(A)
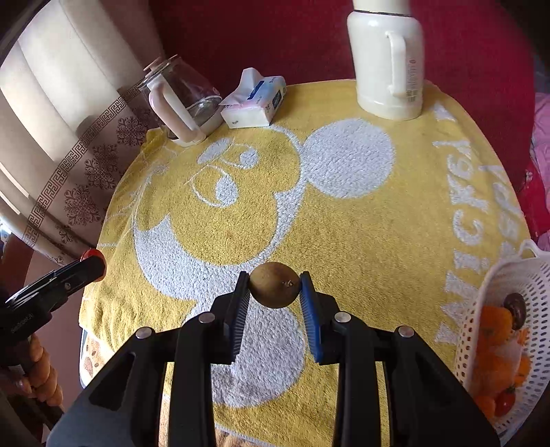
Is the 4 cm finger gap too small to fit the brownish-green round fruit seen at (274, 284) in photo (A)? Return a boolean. false
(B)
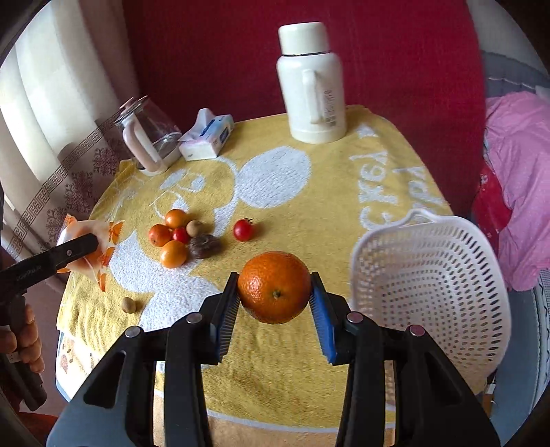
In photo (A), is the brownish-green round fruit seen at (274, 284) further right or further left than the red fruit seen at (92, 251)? right
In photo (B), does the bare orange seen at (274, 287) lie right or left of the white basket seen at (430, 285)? left
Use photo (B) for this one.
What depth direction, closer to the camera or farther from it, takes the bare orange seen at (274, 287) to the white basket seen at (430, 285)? farther
